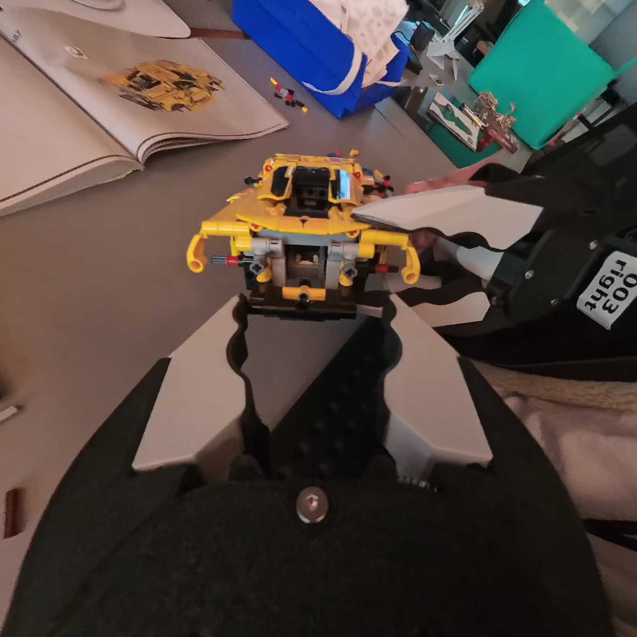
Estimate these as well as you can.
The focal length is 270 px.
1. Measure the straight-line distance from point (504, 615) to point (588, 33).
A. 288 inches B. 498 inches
A
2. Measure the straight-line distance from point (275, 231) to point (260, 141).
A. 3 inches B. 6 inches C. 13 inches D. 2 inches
C
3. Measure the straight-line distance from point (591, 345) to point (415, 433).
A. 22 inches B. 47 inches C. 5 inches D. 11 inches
D
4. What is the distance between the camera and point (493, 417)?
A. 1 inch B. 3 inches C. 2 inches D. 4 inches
B
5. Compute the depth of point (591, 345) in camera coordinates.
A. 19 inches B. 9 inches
B
